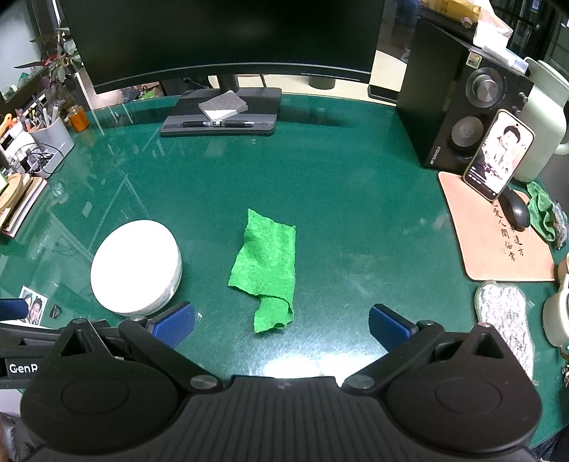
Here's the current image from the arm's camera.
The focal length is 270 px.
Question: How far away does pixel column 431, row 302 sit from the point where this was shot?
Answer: Close to 27.9 centimetres.

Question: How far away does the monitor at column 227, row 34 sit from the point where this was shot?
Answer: Close to 32.1 centimetres.

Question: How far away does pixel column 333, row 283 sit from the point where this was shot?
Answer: Close to 29.5 centimetres.

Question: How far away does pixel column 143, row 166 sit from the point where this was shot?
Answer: Close to 40.6 centimetres.

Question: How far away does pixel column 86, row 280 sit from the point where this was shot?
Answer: Close to 28.8 centimetres.

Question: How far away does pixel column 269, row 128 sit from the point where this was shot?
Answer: Close to 43.5 centimetres.

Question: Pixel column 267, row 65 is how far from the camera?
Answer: The camera is 36.5 centimetres from pixel column 267, row 65.

